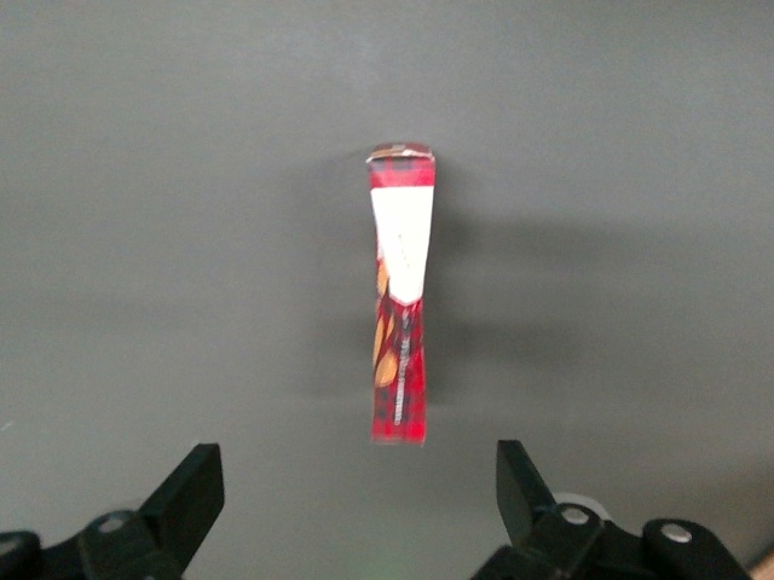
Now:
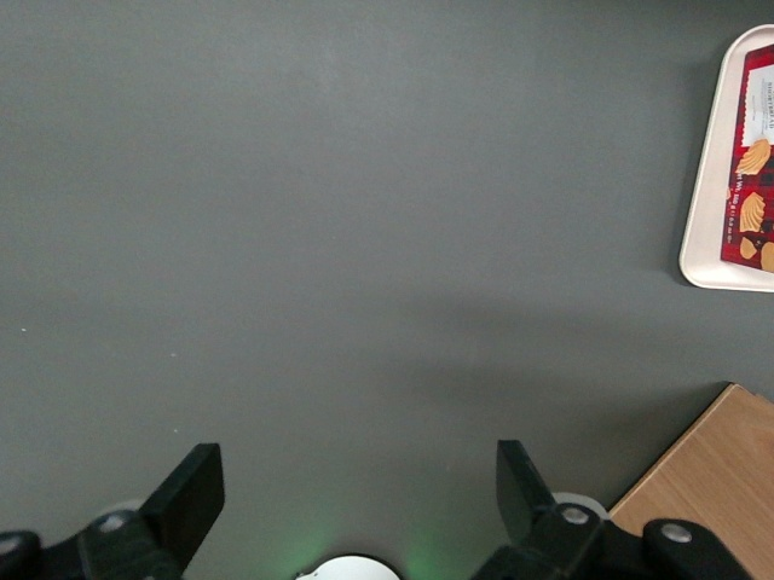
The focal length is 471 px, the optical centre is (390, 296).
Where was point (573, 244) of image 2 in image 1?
[707, 275]
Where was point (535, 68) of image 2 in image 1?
[664, 42]
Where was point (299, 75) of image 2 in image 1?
[331, 80]
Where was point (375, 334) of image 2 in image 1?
[449, 399]
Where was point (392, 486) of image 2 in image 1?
[474, 561]
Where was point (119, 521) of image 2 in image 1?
on the gripper
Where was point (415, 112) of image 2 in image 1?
[494, 119]
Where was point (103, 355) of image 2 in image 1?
[115, 444]
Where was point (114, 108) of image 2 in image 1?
[84, 145]
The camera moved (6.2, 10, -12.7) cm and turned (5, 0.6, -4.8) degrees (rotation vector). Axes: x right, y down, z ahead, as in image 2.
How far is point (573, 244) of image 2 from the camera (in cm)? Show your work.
Same point in image 1: (707, 275)
Lens distortion: small
Without the rotation = (707, 275) rotated by (-5, -0.6, 4.8) degrees = (700, 342)
Parallax in x = 700 - 573 = 127 px
Pixels from centre = 700 - 390 = 310 px
Depth = (focal length × move right - pixels from centre × move ahead) / parallax = (471 × 6.2 - 310 × (-12.7)) / 127 = (2920.2 - (-3937)) / 127 = 6857.2 / 127 = 54.0 cm
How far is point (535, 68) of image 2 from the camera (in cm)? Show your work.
Same point in image 1: (664, 42)
Lens distortion: small
Without the rotation = (664, 42) rotated by (-5, -0.6, 4.8) degrees = (665, 116)
Parallax in x = 665 - 535 = 130 px
Pixels from centre = 665 - 390 = 275 px
Depth = (focal length × move right - pixels from centre × move ahead) / parallax = (471 × 6.2 - 275 × (-12.7)) / 130 = (2920.2 - (-3492.5)) / 130 = 6412.7 / 130 = 49.3 cm
